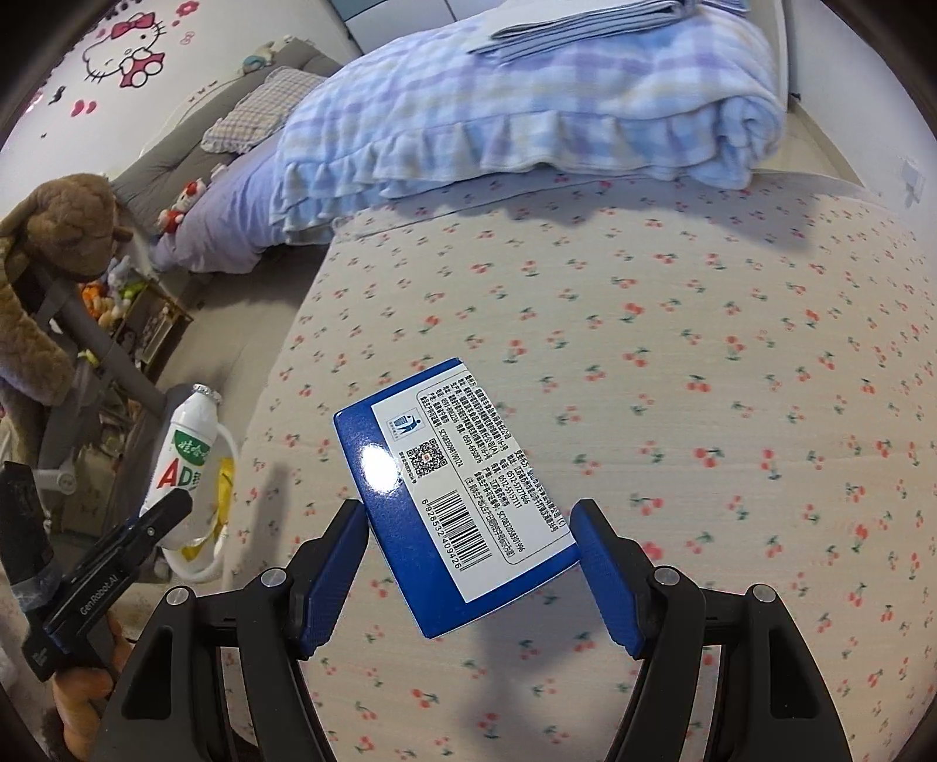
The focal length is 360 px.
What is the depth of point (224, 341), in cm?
104.3
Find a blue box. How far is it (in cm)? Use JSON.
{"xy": [486, 536], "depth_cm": 10.7}
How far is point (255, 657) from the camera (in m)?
0.046
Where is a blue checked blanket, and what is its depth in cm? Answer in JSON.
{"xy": [447, 115], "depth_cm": 25.6}
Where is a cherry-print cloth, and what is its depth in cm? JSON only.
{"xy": [717, 366], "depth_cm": 18.8}
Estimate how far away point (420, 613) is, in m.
0.098
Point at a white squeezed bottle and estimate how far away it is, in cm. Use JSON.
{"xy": [193, 424], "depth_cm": 18.5}
